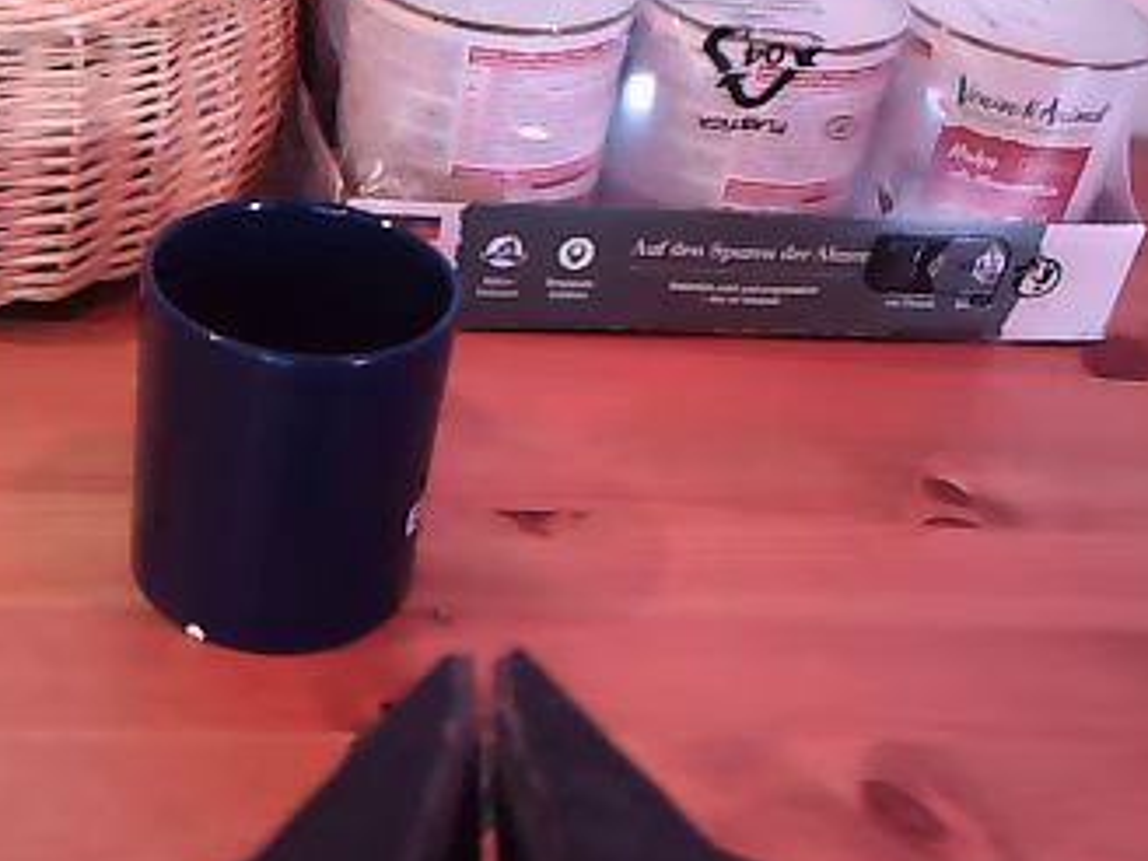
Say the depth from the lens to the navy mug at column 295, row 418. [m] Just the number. 0.382
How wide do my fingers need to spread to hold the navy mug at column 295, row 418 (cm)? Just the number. 7.6
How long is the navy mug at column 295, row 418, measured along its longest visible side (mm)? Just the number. 123
